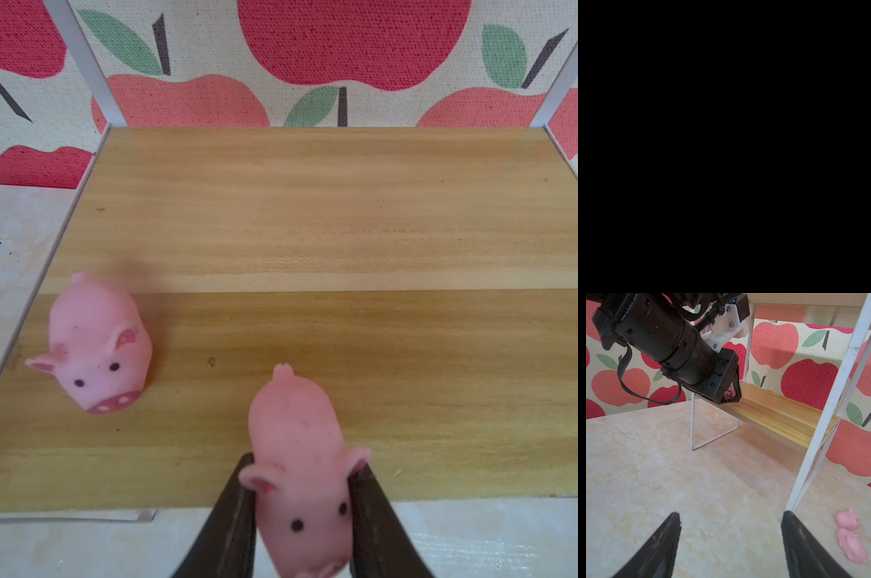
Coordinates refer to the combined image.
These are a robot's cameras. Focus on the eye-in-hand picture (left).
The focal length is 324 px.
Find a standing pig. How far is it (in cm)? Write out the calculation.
Location: (98, 345)
Edge pixels: (48, 323), (148, 371)
Size in pixels = sqrt((148 - 48)^2 + (371 - 323)^2) = 111 px
True size ≈ 3.8 cm
Distance = focal length * true size / size in pixels = 324 * 3.8 / 111 = 11.1 cm
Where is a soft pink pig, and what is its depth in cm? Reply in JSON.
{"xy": [297, 504], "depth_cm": 8.0}
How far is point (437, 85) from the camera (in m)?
0.310
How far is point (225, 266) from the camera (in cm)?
15.7
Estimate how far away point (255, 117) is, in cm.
33.9
